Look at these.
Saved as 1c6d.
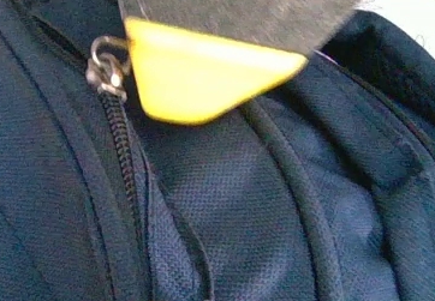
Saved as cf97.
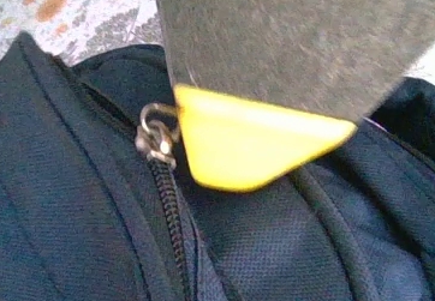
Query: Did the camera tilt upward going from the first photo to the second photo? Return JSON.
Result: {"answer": "yes"}
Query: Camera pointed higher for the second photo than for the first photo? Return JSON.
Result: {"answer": "yes"}
